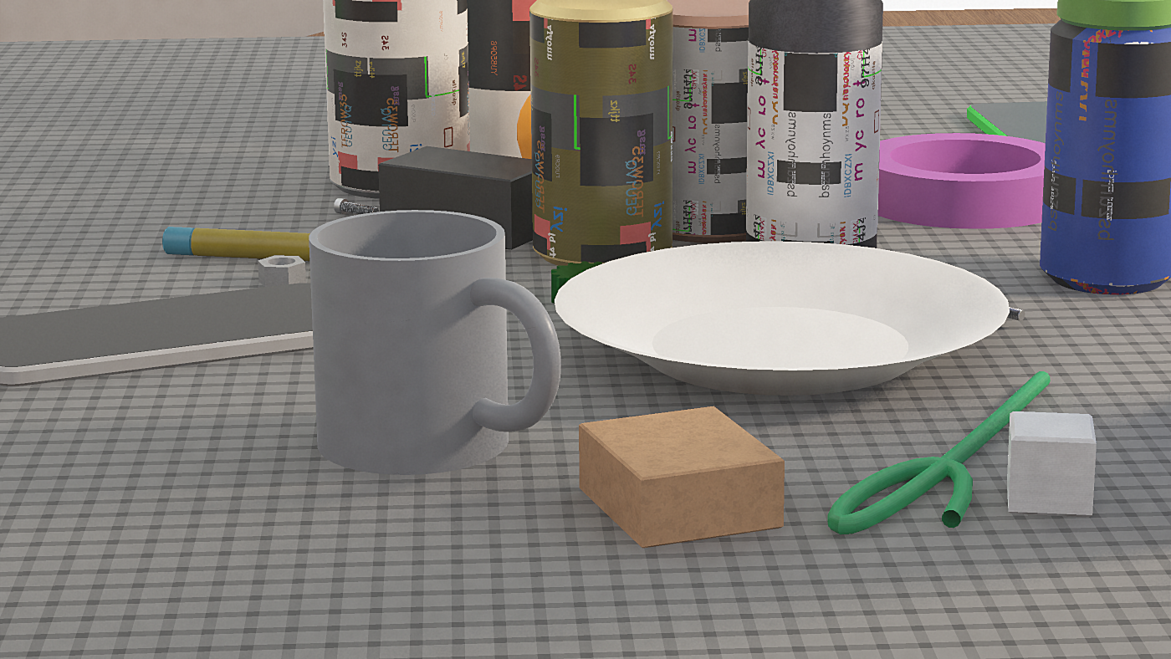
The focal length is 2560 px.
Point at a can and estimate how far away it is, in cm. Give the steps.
Pixel: (600, 128)
Opposite edges: (531, 132), (672, 132)
Apparent size = 672 - 531 = 141 px
Actual size ≈ 6.5 cm
Distance = focal length × actual size / apparent size = 2560 × 6.5 / 141 = 118.0 cm
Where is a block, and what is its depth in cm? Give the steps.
Pixel: (1050, 464)
Opposite edges: (1049, 514), (1053, 413)
Apparent size = √((1053 - 1049)² + (514 - 413)²) = 101 px
Actual size ≈ 3.6 cm
Distance = focal length × actual size / apparent size = 2560 × 3.6 / 101 = 91.2 cm
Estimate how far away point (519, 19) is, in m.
1.371
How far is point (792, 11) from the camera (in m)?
1.139
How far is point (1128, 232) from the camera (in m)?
1.128
